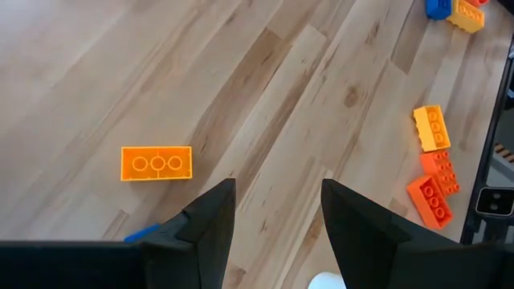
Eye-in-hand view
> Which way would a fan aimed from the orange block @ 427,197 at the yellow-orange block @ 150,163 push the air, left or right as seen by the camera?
Left
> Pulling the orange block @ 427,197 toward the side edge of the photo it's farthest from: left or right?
Left
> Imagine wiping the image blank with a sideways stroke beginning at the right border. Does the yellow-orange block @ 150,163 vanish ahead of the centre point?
No
